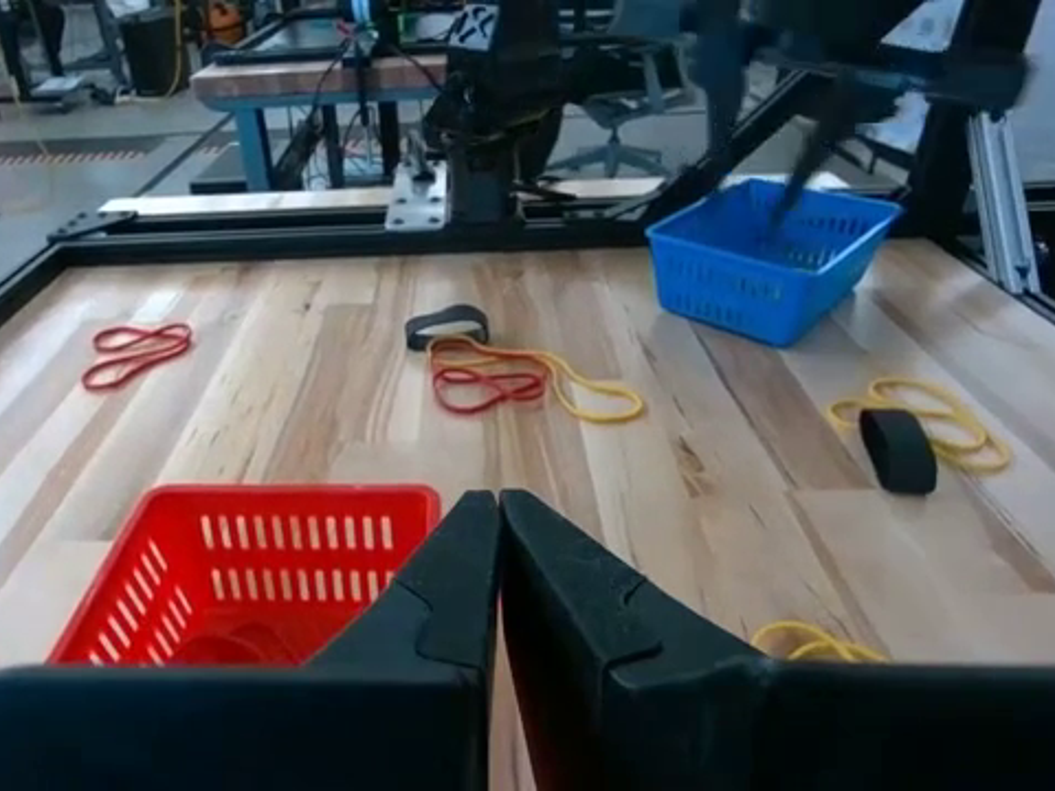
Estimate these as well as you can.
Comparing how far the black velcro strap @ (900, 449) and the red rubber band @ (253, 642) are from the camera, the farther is the black velcro strap.
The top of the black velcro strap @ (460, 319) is 16 mm above the table.
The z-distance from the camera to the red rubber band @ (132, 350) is 485 mm.
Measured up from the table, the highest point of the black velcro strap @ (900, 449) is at 19 mm.
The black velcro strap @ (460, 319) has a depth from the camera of 467 mm.
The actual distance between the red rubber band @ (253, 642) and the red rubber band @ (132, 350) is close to 283 mm.
